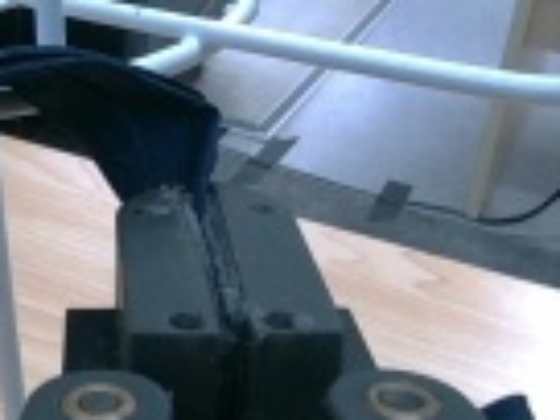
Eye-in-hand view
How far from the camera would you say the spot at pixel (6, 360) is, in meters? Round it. approximately 0.19 meters
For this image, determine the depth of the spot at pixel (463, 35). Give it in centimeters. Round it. approximately 224 centimeters
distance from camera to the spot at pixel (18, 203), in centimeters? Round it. approximately 44 centimeters
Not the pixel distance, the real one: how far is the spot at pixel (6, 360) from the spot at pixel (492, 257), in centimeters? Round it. approximately 142 centimeters
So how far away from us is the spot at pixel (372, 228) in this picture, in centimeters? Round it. approximately 157 centimeters
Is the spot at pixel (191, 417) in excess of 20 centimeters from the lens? no
